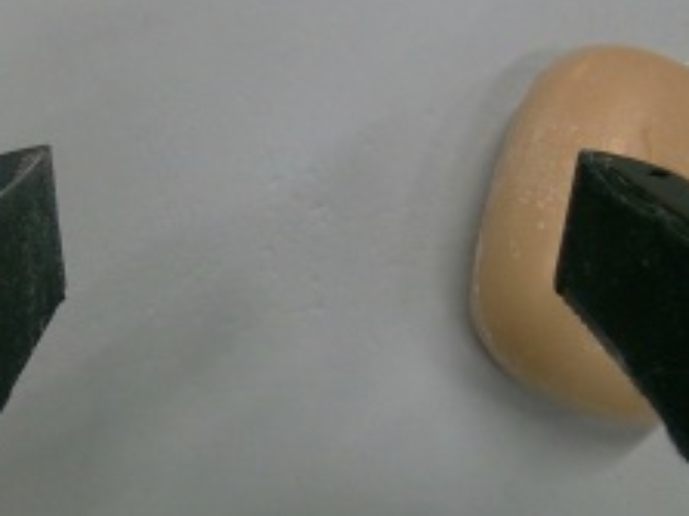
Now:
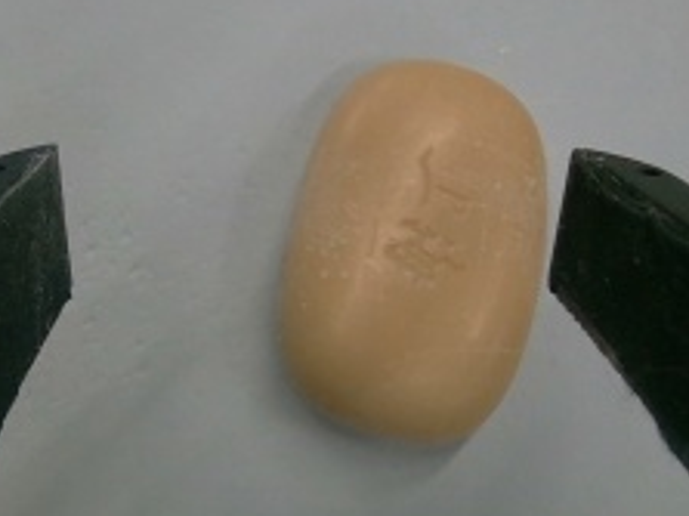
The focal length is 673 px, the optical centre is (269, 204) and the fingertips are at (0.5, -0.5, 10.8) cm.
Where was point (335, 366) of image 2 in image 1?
[545, 322]
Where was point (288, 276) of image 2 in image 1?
[490, 230]
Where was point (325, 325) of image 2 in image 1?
[539, 277]
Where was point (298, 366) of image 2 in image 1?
[500, 319]
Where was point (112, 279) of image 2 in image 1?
[293, 212]
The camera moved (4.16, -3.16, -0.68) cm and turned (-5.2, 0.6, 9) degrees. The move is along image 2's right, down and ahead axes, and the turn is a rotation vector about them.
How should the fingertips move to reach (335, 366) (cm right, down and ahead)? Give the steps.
Match in image 1: (545, 322)
Lens distortion: small
Corrected for the turn = (545, 322) rotated by (5.2, -0.6, -9) degrees = (545, 216)
Parallax in x = 545 - 335 = 210 px
Pixels from centre = 545 - 269 = 276 px
Depth = (focal length × move right - pixels from centre × move ahead) / parallax = (673 × 4.16 - 276 × (-0.68)) / 210 = (2799.68 - (-187.68)) / 210 = 2987.36 / 210 = 14.2 cm
Right of the camera = (x - centre x) × depth / focal length = (335 - 269) × 14.2 / 673 = 1.4 cm
Down from the camera = (y - centre y) × depth / focal length = (366 - 204) × 14.2 / 673 = 3.4 cm
Offset = (right, down, depth) - fingertips = (1.4, 3.4, 14.2) - (0.5, -0.5, 10.8) = (0.9, 3.9, 3.4) cm
Would closing now pinch that exact spot? no
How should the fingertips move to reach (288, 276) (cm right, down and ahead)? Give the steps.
Match in image 1: (490, 230)
Lens distortion: small
Corrected for the turn = (490, 230) rotated by (5.2, -0.6, -9) degrees = (479, 135)
Parallax in x = 479 - 288 = 191 px
Pixels from centre = 479 - 269 = 210 px
Depth = (focal length × move right - pixels from centre × move ahead) / parallax = (673 × 4.16 - 210 × (-0.68)) / 191 = (2799.68 - (-142.8)) / 191 = 2942.48 / 191 = 15.4 cm
Right of the camera = (x - centre x) × depth / focal length = (288 - 269) × 15.4 / 673 = 0.4 cm
Down from the camera = (y - centre y) × depth / focal length = (276 - 204) × 15.4 / 673 = 1.6 cm
Offset = (right, down, depth) - fingertips = (0.4, 1.6, 15.4) - (0.5, -0.5, 10.8) = (-0.1, 2.1, 4.6) cm
Would closing now pinch that exact spot? no
